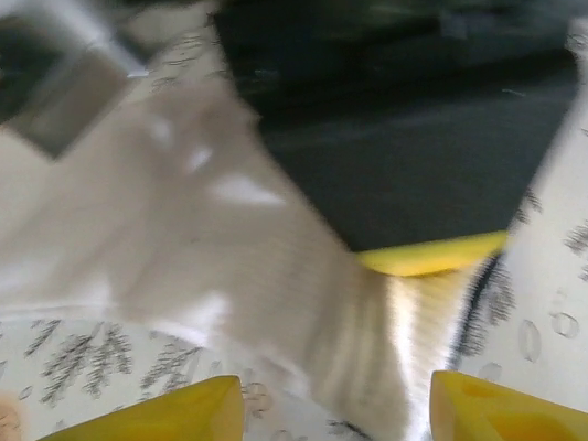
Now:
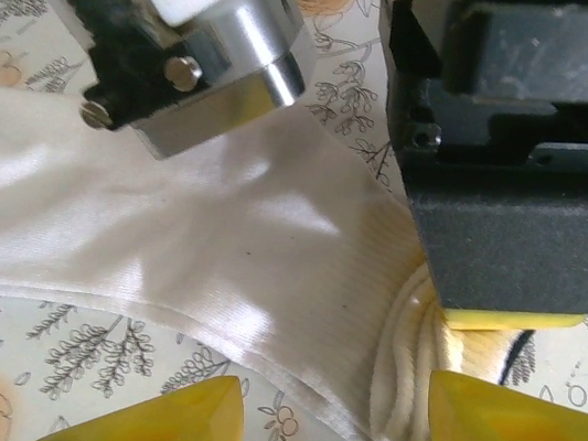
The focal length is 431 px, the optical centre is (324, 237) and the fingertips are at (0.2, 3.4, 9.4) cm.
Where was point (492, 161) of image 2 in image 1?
[340, 83]
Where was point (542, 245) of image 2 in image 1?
[423, 161]
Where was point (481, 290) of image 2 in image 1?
[382, 225]
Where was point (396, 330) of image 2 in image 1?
[344, 288]
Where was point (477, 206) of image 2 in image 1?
[337, 135]
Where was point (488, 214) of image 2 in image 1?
[352, 141]
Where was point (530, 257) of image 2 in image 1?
[415, 177]
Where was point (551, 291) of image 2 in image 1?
[455, 210]
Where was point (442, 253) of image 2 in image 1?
[322, 194]
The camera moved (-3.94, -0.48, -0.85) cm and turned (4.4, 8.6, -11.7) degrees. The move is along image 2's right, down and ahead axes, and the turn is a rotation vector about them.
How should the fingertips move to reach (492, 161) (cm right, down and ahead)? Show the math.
In image 1: (340, 83)
Lens distortion: small
Corrected for the turn = (340, 83) rotated by (-4.4, -8.6, 11.7) degrees = (303, 119)
Parallax in x = 303 - 492 = -189 px
Pixels from centre = 303 - 324 = -21 px
Depth = (focal length * move right - pixels from centre * move ahead) / parallax = (431 * (-3.94) - (-21) * (-0.85)) / (-189) = (-1698.14 - 17.85) / (-189) = -1715.99 / (-189) = 9.1 cm
Right of the camera = (x - centre x) * depth / focal length = (492 - 324) * 9.1 / 431 = 3.5 cm
Down from the camera = (y - centre y) * depth / focal length = (161 - 237) * 9.1 / 431 = -1.6 cm
From the fingertips = (right, down, depth) - fingertips = (3.5, -1.6, 9.1) - (0.2, 3.4, 9.4) = (3.3, -5.0, -0.3) cm
Between the fingers? no
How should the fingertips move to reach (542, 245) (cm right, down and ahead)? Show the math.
In image 1: (423, 161)
Lens distortion: small
Corrected for the turn = (423, 161) rotated by (-4.4, -8.6, 11.7) degrees = (366, 210)
Parallax in x = 366 - 542 = -176 px
Pixels from centre = 366 - 324 = 42 px
Depth = (focal length * move right - pixels from centre * move ahead) / parallax = (431 * (-3.94) - 42 * (-0.85)) / (-176) = (-1698.14 - (-35.7)) / (-176) = -1662.44 / (-176) = 9.4 cm
Right of the camera = (x - centre x) * depth / focal length = (542 - 324) * 9.4 / 431 = 4.8 cm
Down from the camera = (y - centre y) * depth / focal length = (245 - 237) * 9.4 / 431 = 0.2 cm
From the fingertips = (right, down, depth) - fingertips = (4.8, 0.2, 9.4) - (0.2, 3.4, 9.4) = (4.6, -3.2, 0.0) cm
Between the fingers? no
